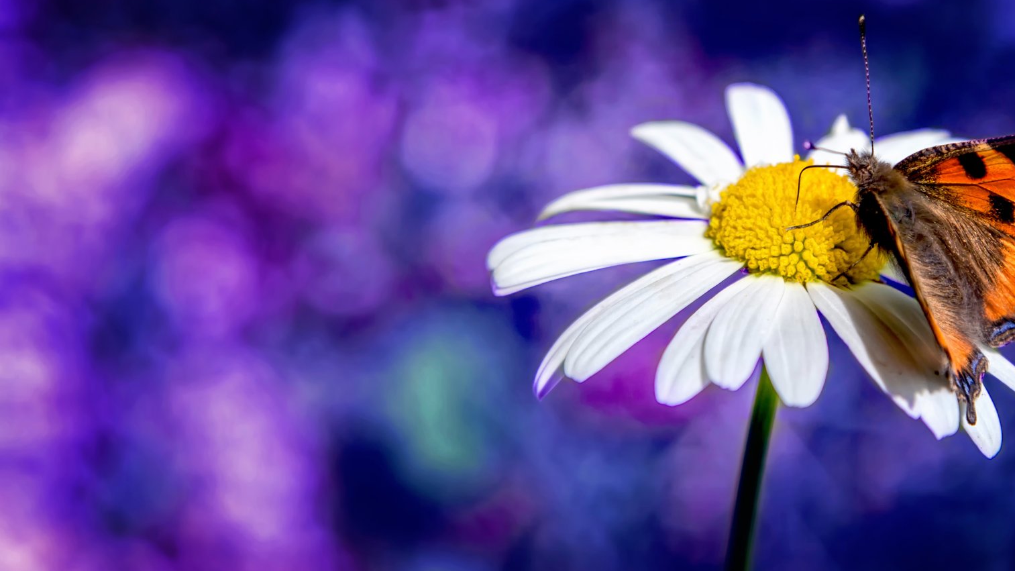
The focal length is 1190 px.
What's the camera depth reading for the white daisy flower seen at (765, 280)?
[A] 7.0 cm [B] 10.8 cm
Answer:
B
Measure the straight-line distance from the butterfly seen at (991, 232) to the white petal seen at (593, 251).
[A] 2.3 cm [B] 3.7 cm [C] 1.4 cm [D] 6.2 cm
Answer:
B
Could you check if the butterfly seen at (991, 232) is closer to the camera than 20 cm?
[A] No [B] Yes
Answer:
B
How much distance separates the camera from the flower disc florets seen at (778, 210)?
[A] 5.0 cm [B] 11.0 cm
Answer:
B
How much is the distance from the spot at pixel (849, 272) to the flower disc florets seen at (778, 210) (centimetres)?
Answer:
0.9 cm
